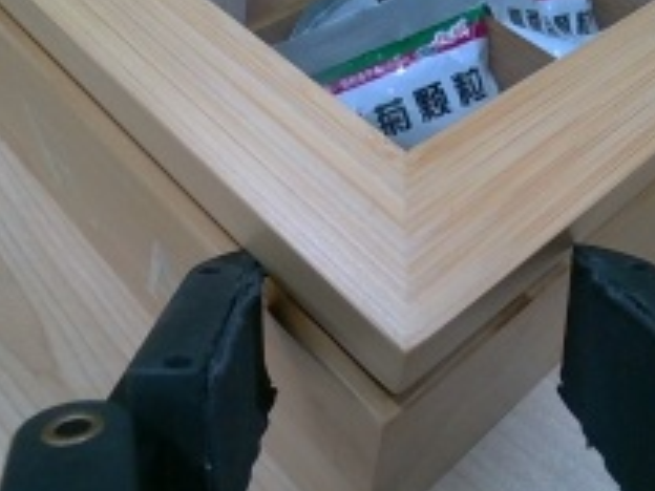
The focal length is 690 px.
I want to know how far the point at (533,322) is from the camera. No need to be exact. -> 0.11 m
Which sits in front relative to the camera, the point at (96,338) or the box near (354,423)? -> the box near (354,423)
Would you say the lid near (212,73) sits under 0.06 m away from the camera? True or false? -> false
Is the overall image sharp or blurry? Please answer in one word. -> Blurry
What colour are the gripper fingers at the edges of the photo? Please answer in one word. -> Black
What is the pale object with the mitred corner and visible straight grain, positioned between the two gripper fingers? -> It is a wooden box with a frame-like top.
